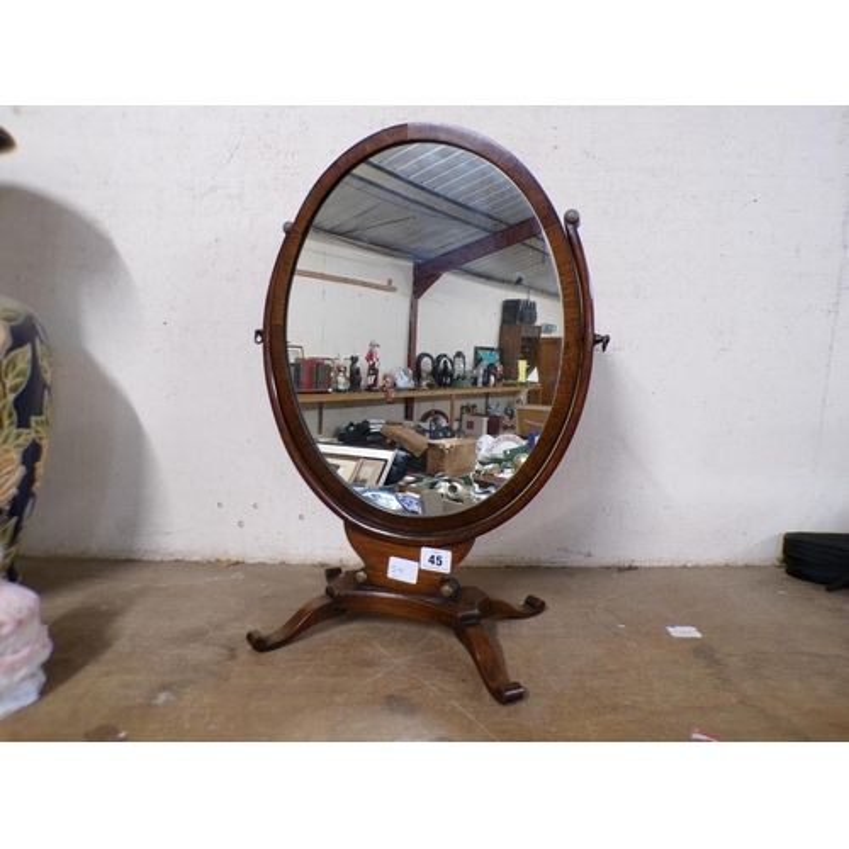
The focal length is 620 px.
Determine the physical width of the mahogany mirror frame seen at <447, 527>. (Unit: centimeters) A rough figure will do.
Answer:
31
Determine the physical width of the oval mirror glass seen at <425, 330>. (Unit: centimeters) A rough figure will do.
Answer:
35
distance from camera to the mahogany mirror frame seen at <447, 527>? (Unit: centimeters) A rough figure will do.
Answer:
66
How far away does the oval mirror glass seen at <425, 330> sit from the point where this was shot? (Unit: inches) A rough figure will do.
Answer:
26
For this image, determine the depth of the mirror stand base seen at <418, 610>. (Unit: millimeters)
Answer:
666
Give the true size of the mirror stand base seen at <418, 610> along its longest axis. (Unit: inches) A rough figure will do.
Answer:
12
